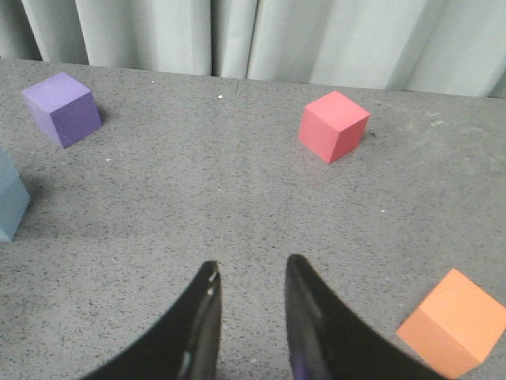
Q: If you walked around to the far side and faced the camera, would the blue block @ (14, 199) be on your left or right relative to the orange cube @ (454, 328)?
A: Right.
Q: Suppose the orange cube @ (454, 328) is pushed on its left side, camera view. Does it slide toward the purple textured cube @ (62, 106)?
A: No.
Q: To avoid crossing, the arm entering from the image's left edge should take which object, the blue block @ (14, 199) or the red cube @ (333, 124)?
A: The blue block.
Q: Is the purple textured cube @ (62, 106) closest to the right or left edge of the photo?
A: Left.
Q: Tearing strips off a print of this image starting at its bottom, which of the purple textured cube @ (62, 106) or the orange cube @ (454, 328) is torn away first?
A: The orange cube.
